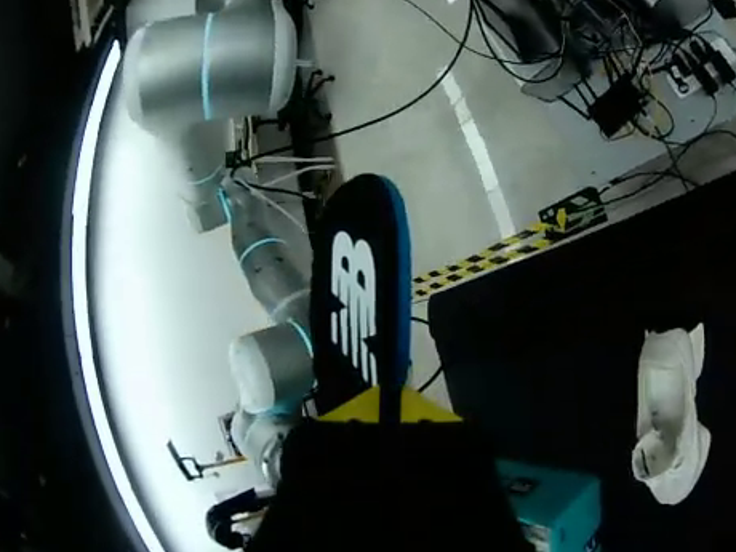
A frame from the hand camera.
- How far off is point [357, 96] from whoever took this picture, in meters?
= 2.40
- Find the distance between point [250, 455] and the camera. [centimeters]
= 36
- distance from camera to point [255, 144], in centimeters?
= 282
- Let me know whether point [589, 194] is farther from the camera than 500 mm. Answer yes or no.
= Yes.
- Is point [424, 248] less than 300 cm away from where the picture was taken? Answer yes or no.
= Yes.
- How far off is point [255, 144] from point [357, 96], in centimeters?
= 106
